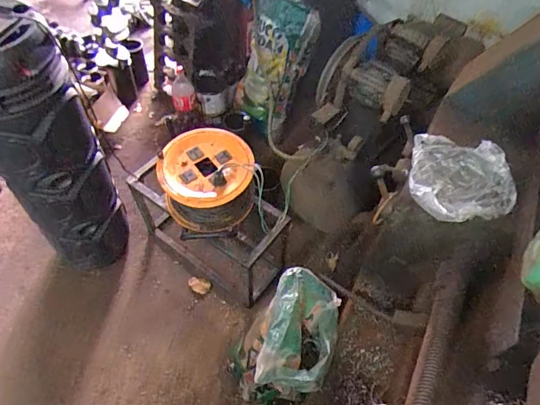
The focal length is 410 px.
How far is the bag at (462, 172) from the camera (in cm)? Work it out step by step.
Edges: (408, 180), (514, 181)
True span ≈ 22.2 cm
Apparent span = sqrt((514 - 408)^2 + (181 - 180)^2) = 106 px
Depth = focal length * true span / apparent span = 410 * 22.2 / 106 = 85.9 cm
